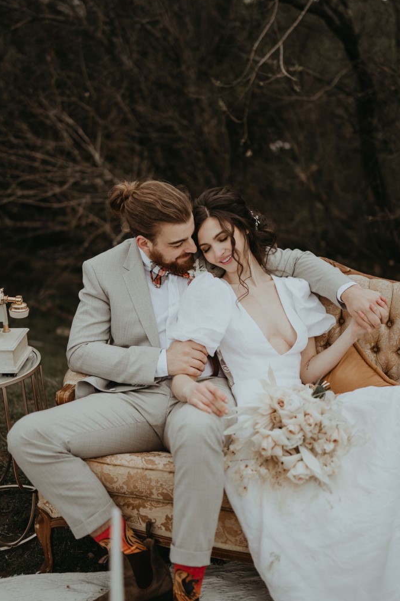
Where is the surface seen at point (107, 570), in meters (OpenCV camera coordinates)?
(-0.43, 1.24, 2.61)

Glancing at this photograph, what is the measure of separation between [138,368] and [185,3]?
14.2 ft

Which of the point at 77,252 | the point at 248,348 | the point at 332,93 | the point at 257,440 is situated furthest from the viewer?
the point at 77,252

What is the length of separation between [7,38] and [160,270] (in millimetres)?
4907

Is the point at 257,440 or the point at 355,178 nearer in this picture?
the point at 257,440

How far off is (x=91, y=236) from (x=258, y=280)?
3.44 metres

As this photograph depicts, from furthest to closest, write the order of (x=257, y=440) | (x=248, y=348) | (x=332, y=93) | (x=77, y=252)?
(x=77, y=252) → (x=332, y=93) → (x=248, y=348) → (x=257, y=440)

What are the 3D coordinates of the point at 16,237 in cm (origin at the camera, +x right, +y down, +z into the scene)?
(-222, -76, 681)

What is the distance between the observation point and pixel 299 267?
2925mm

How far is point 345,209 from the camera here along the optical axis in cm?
612

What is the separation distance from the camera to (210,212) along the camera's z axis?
2.69 metres

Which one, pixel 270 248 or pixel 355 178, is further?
pixel 355 178

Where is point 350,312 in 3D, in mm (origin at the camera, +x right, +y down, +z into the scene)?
(711, 59, 2642)

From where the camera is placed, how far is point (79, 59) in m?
5.87

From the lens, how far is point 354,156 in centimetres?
601

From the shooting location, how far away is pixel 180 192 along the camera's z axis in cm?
269

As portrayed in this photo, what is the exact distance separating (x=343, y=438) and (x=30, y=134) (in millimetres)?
4991

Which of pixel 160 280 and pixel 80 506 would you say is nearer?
pixel 80 506

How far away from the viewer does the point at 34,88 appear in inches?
245

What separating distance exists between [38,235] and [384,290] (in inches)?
214

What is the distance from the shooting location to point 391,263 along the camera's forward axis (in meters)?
5.38

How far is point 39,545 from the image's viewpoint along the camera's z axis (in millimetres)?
2823

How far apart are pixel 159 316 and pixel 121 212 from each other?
0.55m
